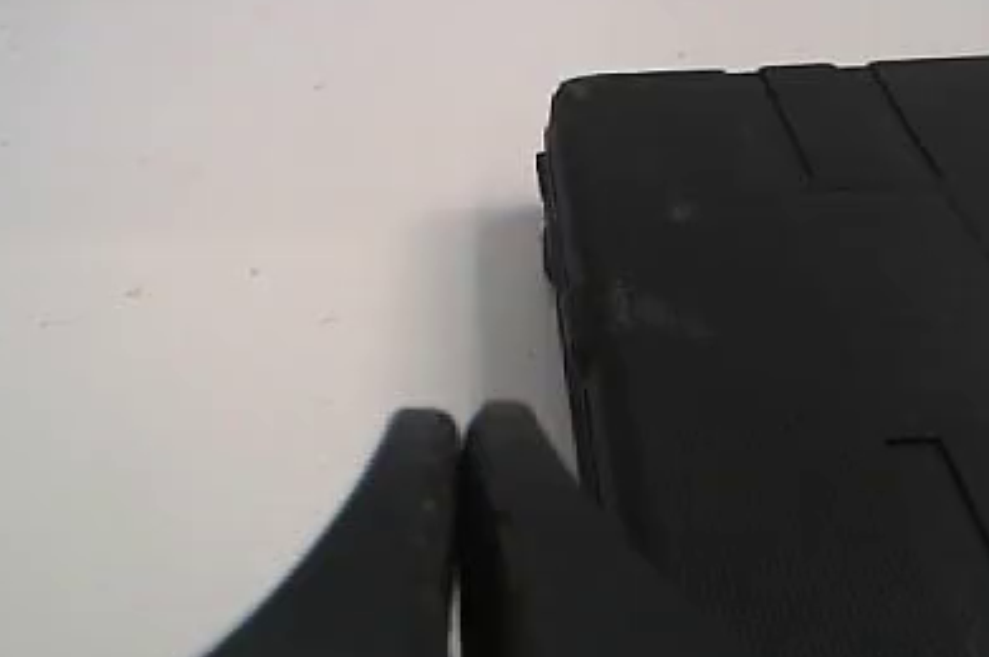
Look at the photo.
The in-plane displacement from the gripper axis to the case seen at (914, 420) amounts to 10 cm right and 7 cm down.
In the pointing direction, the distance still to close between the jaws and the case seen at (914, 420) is 15 cm.
